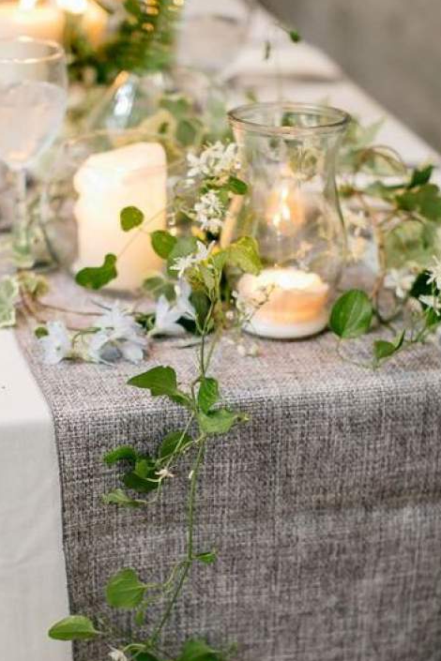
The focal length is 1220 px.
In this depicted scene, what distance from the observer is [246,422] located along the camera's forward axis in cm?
94

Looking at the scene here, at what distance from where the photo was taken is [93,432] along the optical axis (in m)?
0.91

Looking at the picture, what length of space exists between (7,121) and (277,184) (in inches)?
10.5

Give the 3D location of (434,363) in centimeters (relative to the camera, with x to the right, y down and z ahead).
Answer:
(18, 3, 100)

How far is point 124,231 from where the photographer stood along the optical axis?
104cm

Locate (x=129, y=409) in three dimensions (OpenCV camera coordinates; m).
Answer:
(-0.07, 0.06, 0.91)

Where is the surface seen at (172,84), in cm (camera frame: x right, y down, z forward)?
(-6, -29, 146)

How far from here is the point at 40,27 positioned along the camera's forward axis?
60.7 inches

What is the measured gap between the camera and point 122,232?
3.60 feet

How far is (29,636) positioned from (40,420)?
18 cm

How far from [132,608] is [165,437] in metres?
0.14

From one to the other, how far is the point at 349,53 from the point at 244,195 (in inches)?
81.6

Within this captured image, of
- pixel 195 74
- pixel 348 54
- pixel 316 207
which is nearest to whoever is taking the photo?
pixel 316 207

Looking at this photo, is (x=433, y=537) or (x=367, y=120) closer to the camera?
(x=433, y=537)

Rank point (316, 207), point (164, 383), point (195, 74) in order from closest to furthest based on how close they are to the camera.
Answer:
point (164, 383) → point (316, 207) → point (195, 74)

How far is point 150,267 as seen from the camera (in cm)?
111

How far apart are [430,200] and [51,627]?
1.73ft

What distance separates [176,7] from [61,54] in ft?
0.99

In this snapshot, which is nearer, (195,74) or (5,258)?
(5,258)

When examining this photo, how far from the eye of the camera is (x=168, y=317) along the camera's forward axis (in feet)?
3.26

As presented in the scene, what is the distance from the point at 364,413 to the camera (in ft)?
3.17

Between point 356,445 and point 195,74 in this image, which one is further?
point 195,74

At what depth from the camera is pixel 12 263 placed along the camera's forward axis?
3.81ft
